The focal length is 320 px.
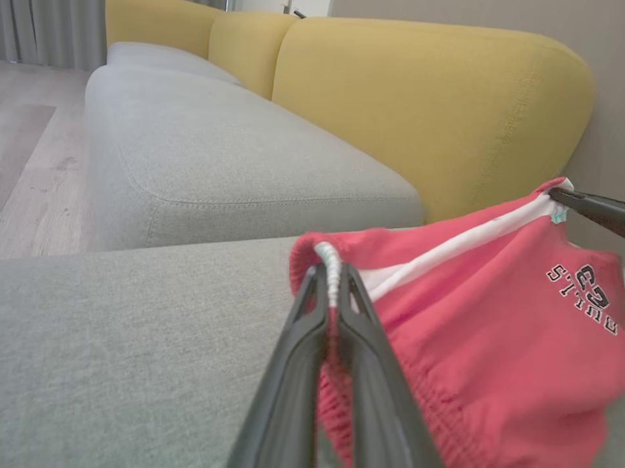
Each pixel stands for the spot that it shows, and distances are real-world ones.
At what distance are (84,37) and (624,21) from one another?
11.206ft

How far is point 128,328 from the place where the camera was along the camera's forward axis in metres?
0.16

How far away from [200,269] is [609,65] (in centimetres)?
95.7

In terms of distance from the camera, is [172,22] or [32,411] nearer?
[32,411]

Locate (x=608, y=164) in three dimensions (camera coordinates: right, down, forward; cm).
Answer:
(67.0, -16.1, 67.2)

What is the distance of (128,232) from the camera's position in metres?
0.40

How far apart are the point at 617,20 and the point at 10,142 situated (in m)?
1.90

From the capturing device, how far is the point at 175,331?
0.17 m

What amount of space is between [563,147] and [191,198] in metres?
0.75

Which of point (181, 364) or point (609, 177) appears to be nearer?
point (181, 364)

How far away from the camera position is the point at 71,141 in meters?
1.35

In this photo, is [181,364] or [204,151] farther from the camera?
[204,151]

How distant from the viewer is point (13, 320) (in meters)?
0.16

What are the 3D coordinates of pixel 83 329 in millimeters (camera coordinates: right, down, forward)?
(-113, 47, 158)

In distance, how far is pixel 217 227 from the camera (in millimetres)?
413

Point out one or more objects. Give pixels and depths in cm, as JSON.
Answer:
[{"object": "yellow backrest", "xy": [435, 111], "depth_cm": 69.4}]

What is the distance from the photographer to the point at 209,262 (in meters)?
0.23

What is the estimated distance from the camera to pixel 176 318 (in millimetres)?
175
